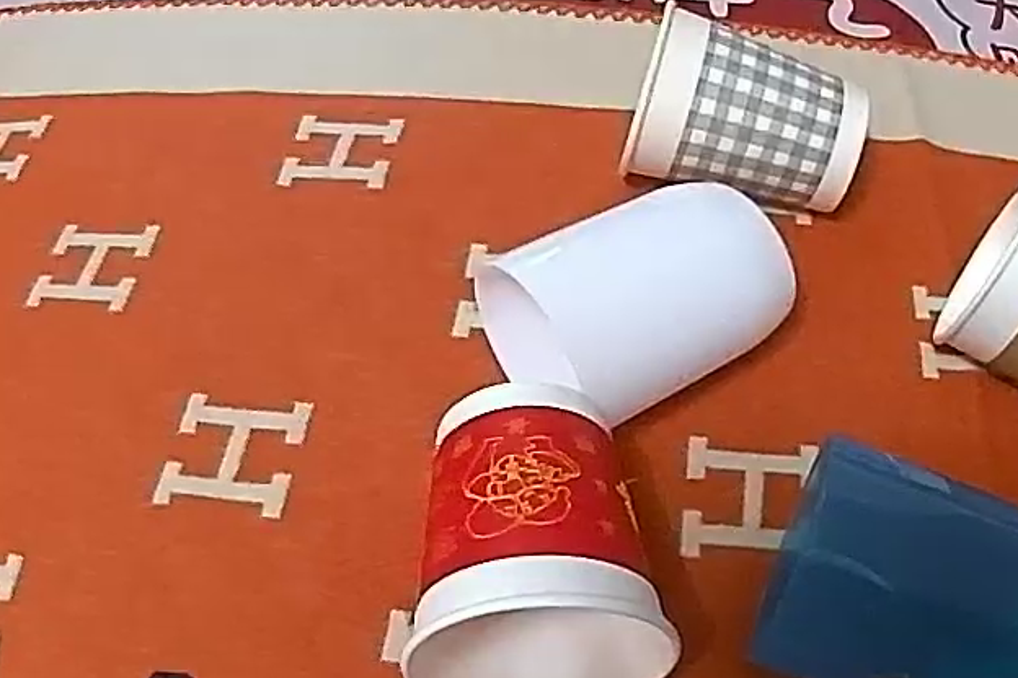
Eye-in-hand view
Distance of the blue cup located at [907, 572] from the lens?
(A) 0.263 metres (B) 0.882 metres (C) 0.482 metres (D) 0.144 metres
(A) 0.263 metres
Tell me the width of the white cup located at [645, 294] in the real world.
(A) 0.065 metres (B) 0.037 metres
(A) 0.065 metres
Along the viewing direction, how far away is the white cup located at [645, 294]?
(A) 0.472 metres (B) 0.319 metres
(B) 0.319 metres
